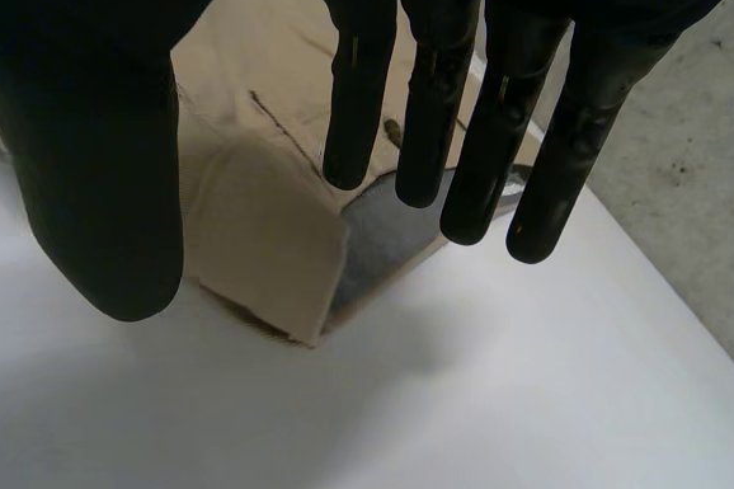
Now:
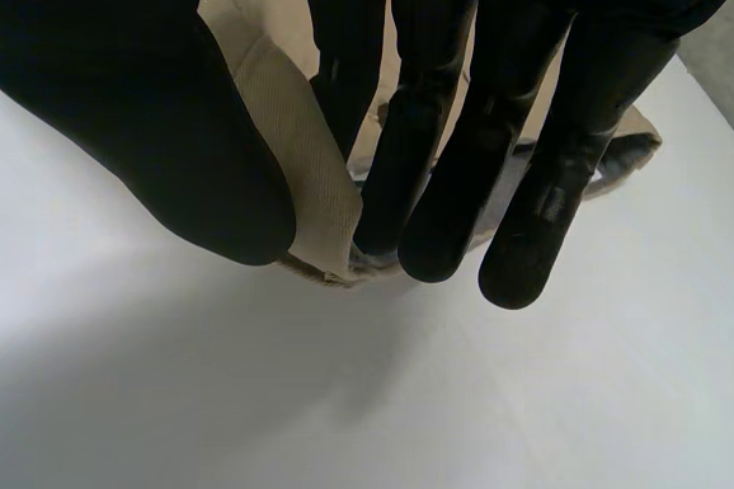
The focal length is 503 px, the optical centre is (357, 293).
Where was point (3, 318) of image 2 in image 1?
out of view
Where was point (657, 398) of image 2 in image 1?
out of view
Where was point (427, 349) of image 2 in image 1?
[29, 391]
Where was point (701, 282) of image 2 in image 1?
[593, 356]
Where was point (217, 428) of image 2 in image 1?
out of view
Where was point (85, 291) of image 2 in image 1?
out of view
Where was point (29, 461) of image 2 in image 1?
out of view
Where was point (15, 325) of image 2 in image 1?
out of view
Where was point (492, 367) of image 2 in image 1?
[197, 441]
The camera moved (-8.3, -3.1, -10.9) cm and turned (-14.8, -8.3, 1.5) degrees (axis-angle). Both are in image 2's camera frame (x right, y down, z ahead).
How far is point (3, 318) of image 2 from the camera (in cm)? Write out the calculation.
In image 1: out of view, so can't triangulate
Depth ≈ 15.1 cm
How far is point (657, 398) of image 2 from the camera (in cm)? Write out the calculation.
In image 1: out of view, so can't triangulate
Depth ≈ 28.6 cm
